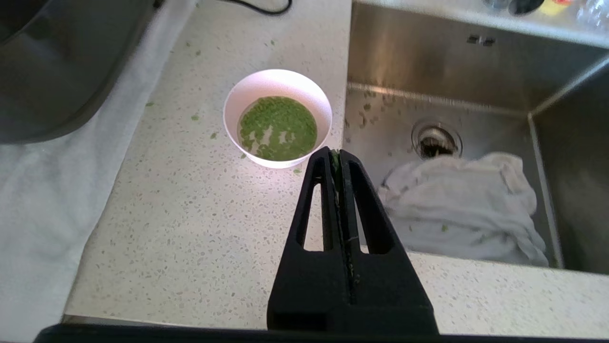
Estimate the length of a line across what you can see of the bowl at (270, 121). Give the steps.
Real span ~ 11.8 cm
Edge pixels: (237, 148), (317, 85)
Span in pixels = sqrt((317 - 237)**2 + (148 - 85)**2) = 102 px
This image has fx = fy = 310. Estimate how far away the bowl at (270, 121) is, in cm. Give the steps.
Depth = focal length * real span / span in pixels = 310 * 11.8 / 102 = 35.9 cm
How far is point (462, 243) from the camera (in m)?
0.601
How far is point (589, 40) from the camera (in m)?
0.536
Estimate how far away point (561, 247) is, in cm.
61.9
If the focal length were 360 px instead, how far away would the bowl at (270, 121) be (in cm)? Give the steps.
Depth = focal length * real span / span in pixels = 360 * 11.8 / 102 = 41.6 cm
